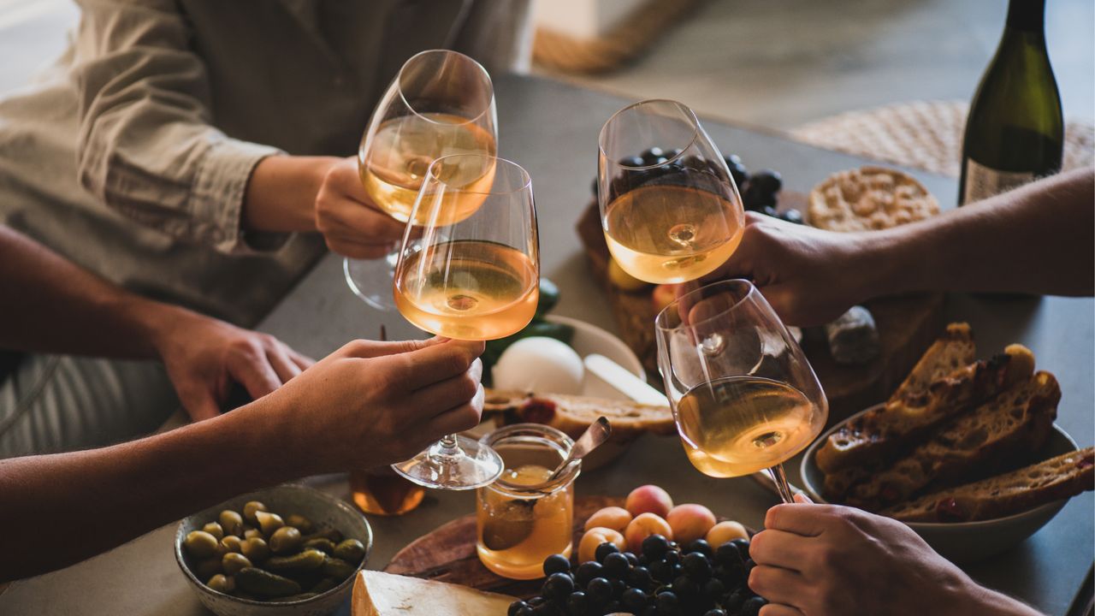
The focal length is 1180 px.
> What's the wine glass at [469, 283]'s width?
8.3 cm
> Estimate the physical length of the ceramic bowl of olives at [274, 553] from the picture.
13.2 cm
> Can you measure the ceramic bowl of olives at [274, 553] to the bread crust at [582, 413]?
25.6 cm
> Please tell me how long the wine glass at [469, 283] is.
19.6 cm
